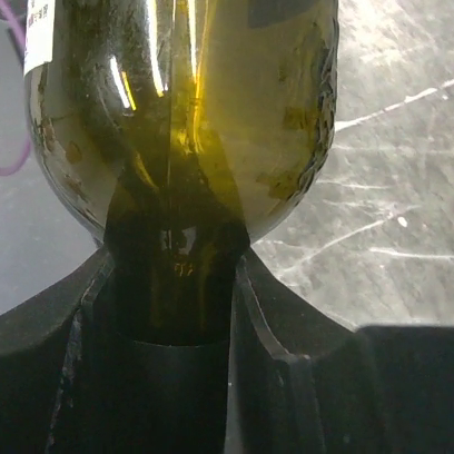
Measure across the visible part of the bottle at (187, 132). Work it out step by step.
Physical span ≈ 6.8 cm
Edge pixels: (32, 132), (332, 132)
Span in the image = 332 - 32 = 300 px
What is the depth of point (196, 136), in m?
0.093
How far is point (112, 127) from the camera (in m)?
0.094
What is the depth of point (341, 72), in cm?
37.3
